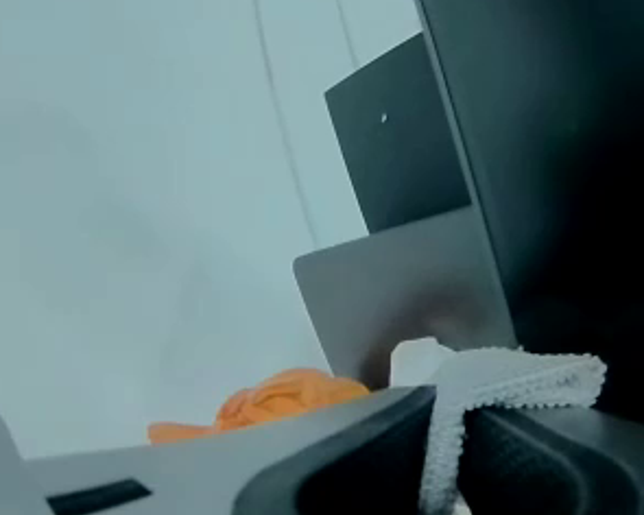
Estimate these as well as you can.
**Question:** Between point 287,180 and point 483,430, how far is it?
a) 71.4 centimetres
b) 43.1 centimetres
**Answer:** a)

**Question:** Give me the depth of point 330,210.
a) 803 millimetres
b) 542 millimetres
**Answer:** a)

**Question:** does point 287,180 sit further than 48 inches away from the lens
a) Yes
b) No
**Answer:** b)

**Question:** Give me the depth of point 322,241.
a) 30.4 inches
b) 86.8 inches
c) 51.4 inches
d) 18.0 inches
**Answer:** a)

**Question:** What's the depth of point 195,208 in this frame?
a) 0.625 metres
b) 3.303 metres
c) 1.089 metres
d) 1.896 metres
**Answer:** a)

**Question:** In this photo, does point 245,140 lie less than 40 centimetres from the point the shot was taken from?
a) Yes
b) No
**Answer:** b)

